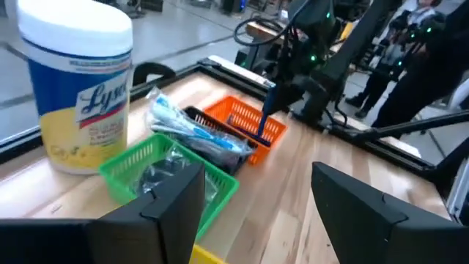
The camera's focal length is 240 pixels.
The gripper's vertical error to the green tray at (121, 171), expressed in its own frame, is 10.3 centimetres down.
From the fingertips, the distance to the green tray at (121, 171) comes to 27.4 centimetres.
